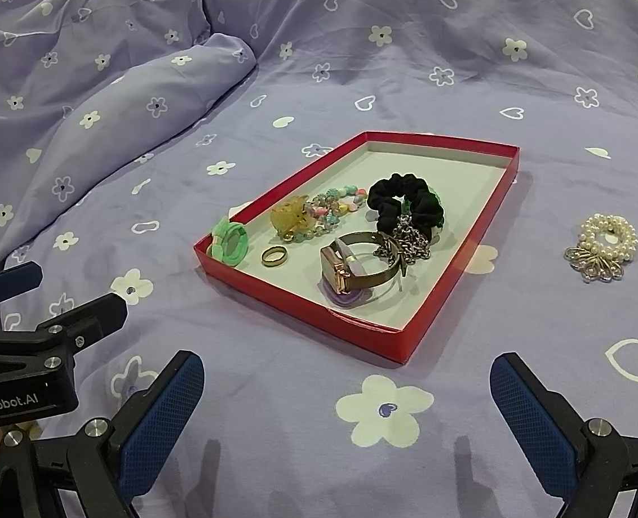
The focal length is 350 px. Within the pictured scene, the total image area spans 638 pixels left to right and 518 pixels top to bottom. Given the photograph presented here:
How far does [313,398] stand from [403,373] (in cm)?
5.3

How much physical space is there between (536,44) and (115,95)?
2.551ft

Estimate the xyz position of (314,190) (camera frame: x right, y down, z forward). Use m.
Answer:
(-0.005, -0.076, 0.381)

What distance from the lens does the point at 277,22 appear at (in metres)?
0.644

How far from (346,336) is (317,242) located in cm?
12.5

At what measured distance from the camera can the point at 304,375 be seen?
6.83 inches

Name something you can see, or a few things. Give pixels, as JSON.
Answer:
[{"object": "pearl bracelet", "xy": [605, 242]}]

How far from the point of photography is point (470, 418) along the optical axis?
13.6 centimetres

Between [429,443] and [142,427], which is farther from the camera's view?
[429,443]

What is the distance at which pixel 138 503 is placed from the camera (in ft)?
0.399

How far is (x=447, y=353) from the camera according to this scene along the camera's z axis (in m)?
0.184

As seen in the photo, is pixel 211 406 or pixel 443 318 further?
pixel 443 318

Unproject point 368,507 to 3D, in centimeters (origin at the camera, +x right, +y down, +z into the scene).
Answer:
(1.8, 10.0, 11.3)

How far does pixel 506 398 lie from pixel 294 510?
0.096 meters

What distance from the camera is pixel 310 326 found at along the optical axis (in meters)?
0.226

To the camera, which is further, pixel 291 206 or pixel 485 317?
pixel 291 206

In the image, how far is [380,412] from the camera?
0.148m

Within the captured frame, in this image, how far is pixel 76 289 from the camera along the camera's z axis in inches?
12.66
